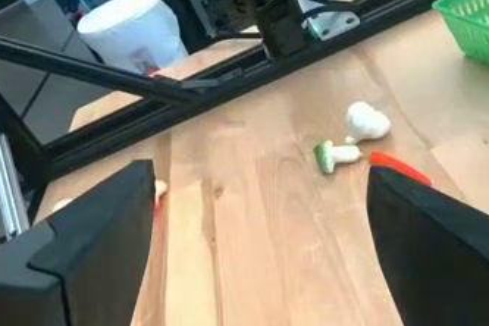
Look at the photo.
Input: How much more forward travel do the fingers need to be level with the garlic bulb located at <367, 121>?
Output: I'd say 274 millimeters.
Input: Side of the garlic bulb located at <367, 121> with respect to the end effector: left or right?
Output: Should be right.
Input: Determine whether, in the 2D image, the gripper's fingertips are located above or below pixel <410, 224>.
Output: The gripper's fingertips appear above pixel <410, 224> in the 2D image.
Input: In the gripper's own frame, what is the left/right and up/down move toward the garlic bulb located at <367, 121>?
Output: Shift 114 millimeters to the right and 103 millimeters down.
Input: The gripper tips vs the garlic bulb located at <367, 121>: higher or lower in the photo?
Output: The gripper tips are lower in the photo.
